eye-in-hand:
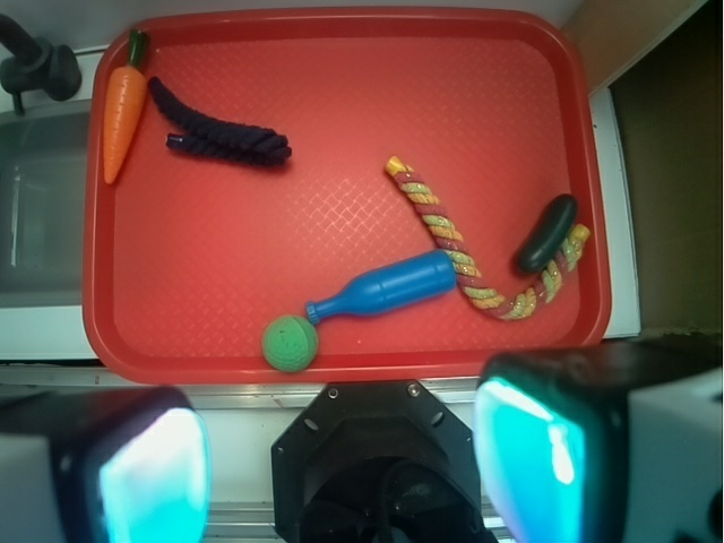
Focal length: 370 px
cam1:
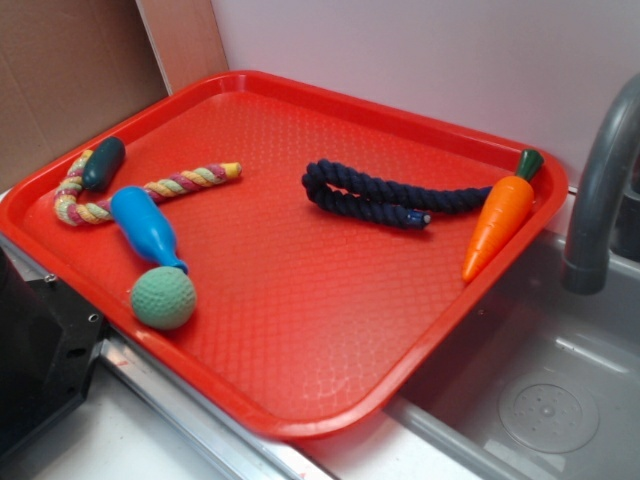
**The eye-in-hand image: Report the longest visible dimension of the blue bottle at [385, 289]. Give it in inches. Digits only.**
4.3

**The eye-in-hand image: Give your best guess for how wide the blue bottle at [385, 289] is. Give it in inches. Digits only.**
1.2

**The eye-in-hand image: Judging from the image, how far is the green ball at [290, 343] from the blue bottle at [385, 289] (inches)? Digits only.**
3.0

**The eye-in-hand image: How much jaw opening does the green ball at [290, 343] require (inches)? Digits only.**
1.5

